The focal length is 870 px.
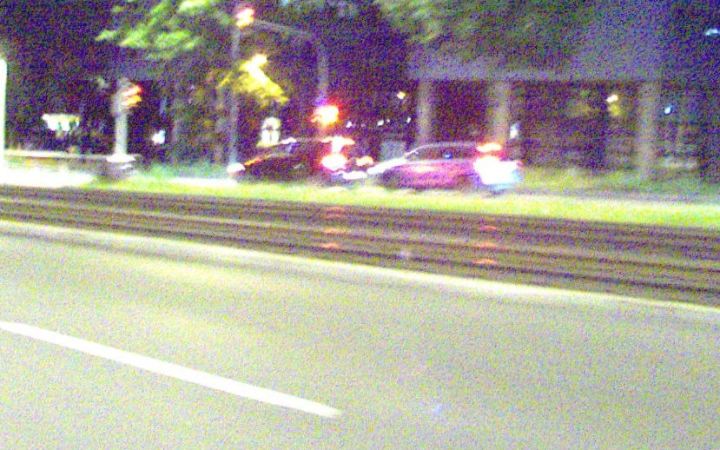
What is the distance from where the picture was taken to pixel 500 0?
2812 centimetres

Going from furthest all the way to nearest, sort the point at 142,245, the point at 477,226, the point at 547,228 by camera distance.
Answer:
the point at 547,228, the point at 477,226, the point at 142,245

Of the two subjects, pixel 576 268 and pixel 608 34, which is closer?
pixel 576 268

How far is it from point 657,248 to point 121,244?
21.8ft

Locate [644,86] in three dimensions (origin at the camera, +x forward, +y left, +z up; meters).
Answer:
(45.76, -14.69, 7.04)

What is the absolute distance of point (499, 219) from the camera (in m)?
14.2

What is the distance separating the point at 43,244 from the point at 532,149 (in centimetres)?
4226

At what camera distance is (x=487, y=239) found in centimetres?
1227

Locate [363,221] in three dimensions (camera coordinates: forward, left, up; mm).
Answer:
(13991, -44, 59)

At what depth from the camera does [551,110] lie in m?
49.4

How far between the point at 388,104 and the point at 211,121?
114 feet

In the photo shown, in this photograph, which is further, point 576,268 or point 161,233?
point 161,233

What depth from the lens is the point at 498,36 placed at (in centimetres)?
3055

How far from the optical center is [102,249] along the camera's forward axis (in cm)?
1009

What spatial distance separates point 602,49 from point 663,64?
2.80m

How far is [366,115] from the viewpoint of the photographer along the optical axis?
6951 centimetres

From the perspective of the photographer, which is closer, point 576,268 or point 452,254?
point 576,268

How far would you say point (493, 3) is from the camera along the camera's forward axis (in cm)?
2791

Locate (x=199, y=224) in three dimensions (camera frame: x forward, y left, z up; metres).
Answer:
(13.51, 2.53, 0.01)

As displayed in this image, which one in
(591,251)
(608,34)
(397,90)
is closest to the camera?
(591,251)

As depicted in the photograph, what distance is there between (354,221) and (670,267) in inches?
233

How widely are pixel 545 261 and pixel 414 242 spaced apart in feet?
5.79

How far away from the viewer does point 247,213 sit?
15.7 m
